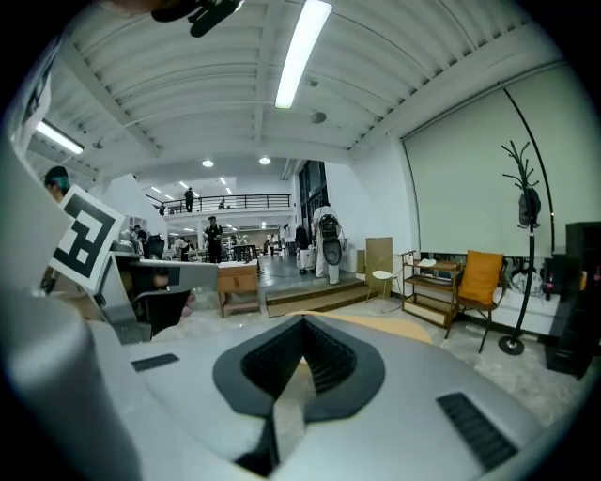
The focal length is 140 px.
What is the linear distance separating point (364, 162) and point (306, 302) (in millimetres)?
2775

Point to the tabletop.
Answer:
(399,327)

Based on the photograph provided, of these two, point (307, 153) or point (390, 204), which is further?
point (307, 153)

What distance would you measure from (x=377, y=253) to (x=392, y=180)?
4.100 feet

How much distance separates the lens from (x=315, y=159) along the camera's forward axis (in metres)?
2.598

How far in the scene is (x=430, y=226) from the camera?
5.228ft

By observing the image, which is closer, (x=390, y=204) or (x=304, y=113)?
(x=304, y=113)

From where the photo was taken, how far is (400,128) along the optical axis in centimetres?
157.5

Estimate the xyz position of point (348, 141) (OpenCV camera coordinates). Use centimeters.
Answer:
(91.3, -203.2, 239.3)

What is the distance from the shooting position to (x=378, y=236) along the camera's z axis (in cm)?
233.7

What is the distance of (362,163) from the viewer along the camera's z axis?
250.1cm

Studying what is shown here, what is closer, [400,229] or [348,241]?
[400,229]

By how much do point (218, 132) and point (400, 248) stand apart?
3414 mm

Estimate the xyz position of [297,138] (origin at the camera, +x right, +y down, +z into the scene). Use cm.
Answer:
(-10.3, -193.1, 226.1)

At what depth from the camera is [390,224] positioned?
2.086 meters

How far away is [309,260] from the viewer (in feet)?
10.249

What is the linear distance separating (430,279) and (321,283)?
1.759 meters

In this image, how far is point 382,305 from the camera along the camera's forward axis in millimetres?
1853
